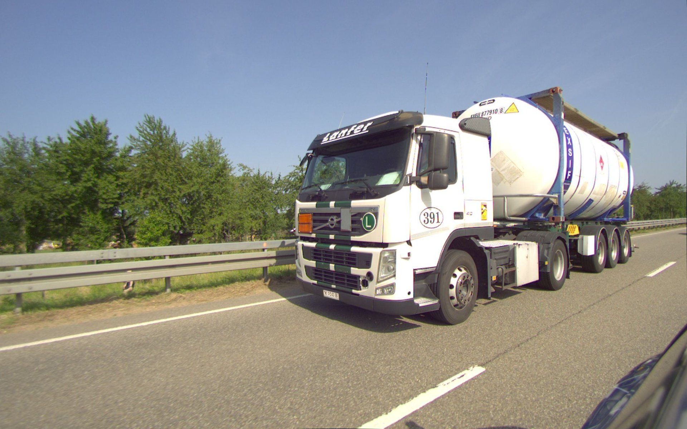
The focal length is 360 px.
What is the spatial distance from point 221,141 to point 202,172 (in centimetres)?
470

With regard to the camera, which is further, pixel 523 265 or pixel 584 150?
pixel 584 150

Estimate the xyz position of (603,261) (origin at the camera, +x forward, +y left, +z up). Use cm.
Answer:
(910, -679, -125)

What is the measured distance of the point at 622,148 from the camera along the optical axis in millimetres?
10727

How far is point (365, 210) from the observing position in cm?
497

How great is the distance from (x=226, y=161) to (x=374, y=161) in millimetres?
29541

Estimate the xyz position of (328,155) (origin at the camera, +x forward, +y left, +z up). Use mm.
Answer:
(6315, 181, 941)

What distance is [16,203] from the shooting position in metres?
27.0

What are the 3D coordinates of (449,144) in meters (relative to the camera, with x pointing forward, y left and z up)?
(6.09, -1.90, 1.09)

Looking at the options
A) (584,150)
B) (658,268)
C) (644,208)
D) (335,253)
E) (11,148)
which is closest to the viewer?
(335,253)

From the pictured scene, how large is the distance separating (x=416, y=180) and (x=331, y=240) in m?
1.78

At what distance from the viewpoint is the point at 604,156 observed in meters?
9.00

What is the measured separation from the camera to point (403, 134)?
4.96m

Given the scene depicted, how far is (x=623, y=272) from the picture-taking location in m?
8.81

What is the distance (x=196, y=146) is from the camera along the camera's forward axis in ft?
117

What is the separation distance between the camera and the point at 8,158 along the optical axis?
27.0 meters

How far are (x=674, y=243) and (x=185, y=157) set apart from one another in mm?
34357

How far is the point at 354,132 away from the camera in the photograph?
18.5 ft

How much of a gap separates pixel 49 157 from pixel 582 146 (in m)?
36.3

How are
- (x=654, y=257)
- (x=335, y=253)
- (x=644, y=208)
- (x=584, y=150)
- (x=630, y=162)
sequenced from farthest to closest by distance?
(x=644, y=208) → (x=654, y=257) → (x=630, y=162) → (x=584, y=150) → (x=335, y=253)

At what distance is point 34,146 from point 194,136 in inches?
489

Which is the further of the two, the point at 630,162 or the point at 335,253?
the point at 630,162

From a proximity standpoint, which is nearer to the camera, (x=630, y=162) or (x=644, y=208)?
(x=630, y=162)
